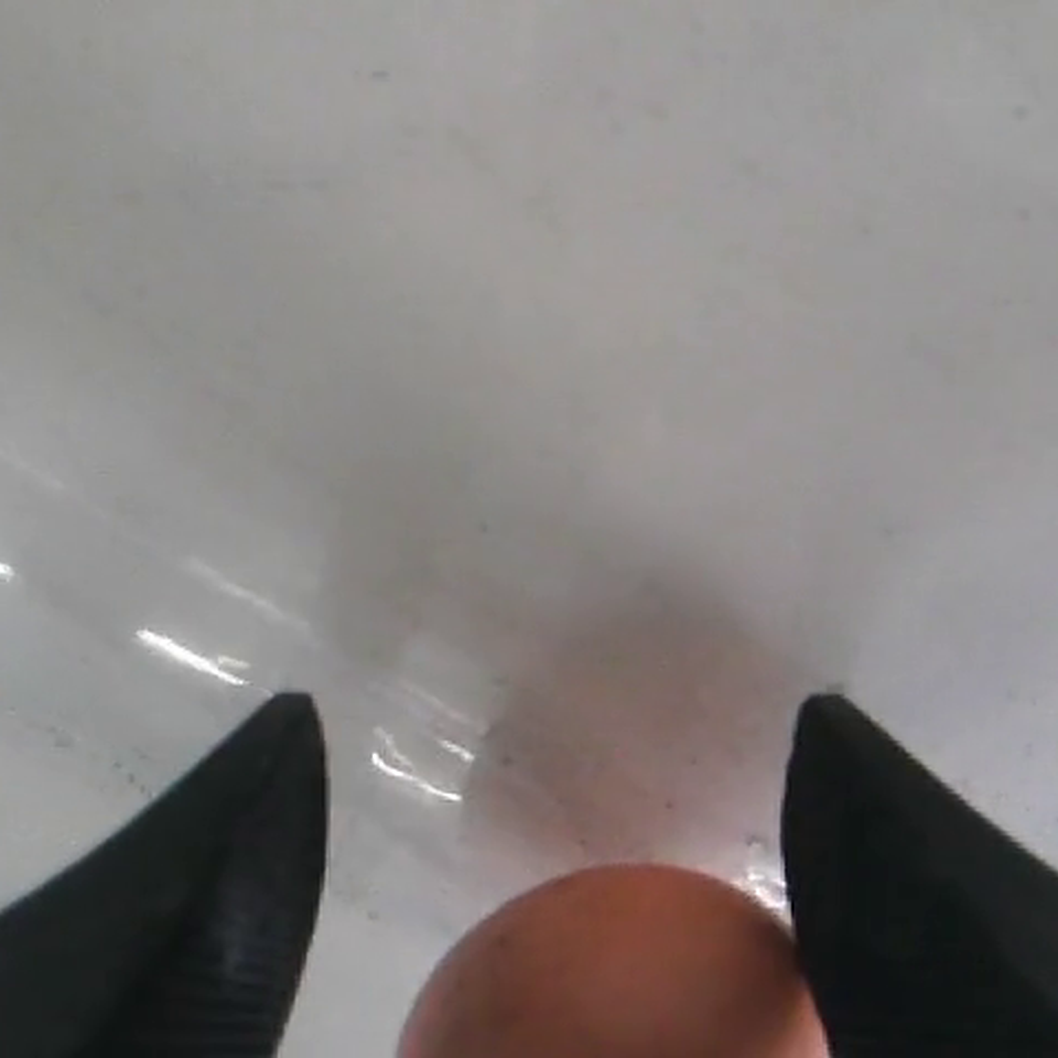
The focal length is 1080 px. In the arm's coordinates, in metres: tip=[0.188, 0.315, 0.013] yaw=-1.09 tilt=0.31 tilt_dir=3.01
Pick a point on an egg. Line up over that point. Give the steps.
Egg: pixel (616, 970)
Going straight down, the gripper lands at: (578, 706)
Gap right in the picture ≈ 0.008 m
Gap up in the picture ≈ -0.006 m
Picture right, in the arm's axes = (cos(yaw), sin(yaw)) = (cos(-1.09), sin(-1.09)) = (0.462, -0.887)
Picture up, in the arm's axes = (-sin(yaw), cos(yaw)) = (0.887, 0.462)
Move = gap right * picture right + gap up * picture up = 0.008 * (0.462, -0.887) + (-0.006) * (0.887, 0.462) = (-0.002, -0.010) m
Goal = tip + move = (0.188, 0.315) + (-0.002, -0.010) = (0.186, 0.305) m
Distance to move = sqrt((-0.002)^2 + (-0.010)^2) = 0.010 m
Already lined up (within 0.02 m)? 0.010 < 0.02, so yes
